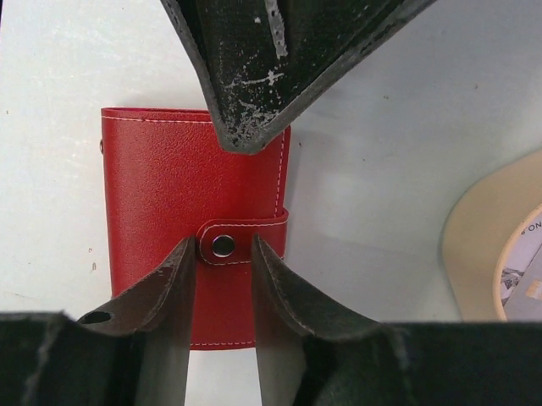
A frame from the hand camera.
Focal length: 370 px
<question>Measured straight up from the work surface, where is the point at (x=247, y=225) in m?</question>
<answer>Its height is 0.028 meters.</answer>
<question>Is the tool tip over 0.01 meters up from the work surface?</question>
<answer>yes</answer>
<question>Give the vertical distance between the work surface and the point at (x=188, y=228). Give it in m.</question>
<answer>It's 0.027 meters up.</answer>
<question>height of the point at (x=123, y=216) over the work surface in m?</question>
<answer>Its height is 0.024 meters.</answer>
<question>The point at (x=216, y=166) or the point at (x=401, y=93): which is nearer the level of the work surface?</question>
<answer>It's the point at (x=401, y=93).</answer>
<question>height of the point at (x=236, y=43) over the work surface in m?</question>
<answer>Its height is 0.069 meters.</answer>
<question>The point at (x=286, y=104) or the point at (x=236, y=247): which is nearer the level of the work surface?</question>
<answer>It's the point at (x=236, y=247).</answer>
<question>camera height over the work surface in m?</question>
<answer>The camera is at 0.163 meters.</answer>
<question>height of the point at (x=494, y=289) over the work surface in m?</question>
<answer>Its height is 0.044 meters.</answer>
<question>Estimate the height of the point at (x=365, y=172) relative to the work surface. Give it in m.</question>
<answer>Its height is 0.000 meters.</answer>
